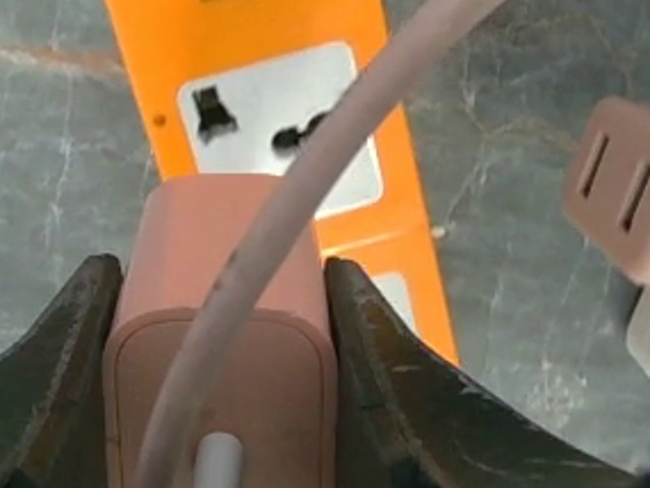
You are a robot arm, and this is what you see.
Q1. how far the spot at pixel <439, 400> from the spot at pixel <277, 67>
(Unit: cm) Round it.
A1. 10 cm

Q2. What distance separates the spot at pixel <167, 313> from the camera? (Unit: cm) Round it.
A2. 12 cm

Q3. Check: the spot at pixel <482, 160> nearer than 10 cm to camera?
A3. No

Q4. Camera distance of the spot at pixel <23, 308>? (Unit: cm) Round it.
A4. 23 cm

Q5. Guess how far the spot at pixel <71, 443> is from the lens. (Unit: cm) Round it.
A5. 10 cm

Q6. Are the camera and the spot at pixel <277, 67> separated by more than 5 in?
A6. Yes

